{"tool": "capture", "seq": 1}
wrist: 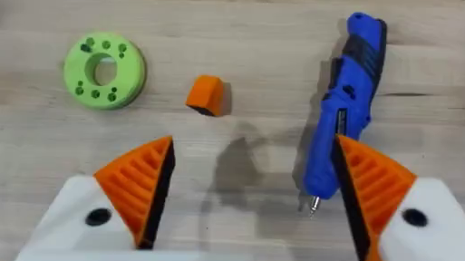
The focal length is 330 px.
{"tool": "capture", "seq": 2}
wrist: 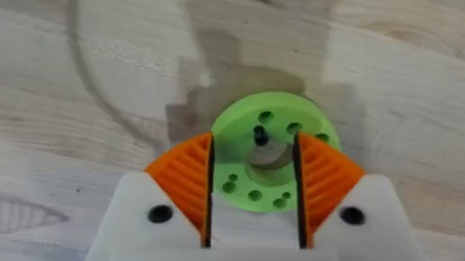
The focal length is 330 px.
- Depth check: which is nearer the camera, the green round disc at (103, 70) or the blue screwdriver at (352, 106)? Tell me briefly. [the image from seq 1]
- The blue screwdriver sits closer.
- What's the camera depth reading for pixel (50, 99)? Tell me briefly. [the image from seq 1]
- Around 0.408 meters.
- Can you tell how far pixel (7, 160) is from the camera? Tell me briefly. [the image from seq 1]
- Estimated at 0.409 meters.
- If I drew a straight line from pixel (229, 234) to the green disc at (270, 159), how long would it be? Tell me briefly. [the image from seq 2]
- It's about 0.082 meters.
